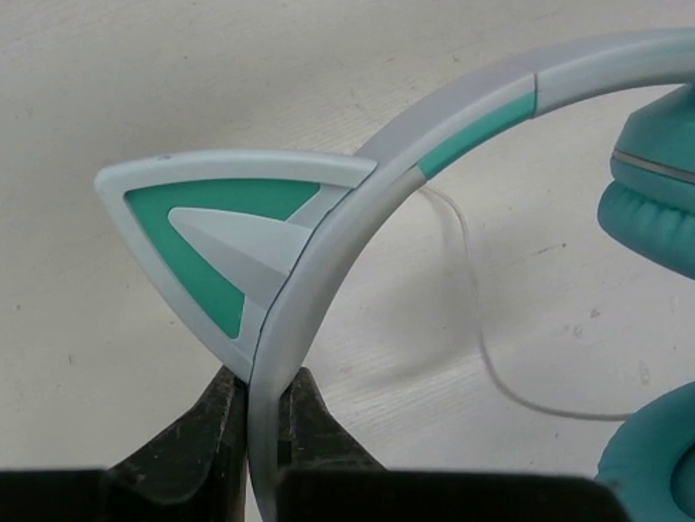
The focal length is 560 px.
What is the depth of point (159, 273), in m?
0.115
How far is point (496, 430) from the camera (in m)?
0.359
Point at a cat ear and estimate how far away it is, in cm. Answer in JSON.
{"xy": [218, 225], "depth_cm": 11.0}
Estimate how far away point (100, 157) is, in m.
0.336
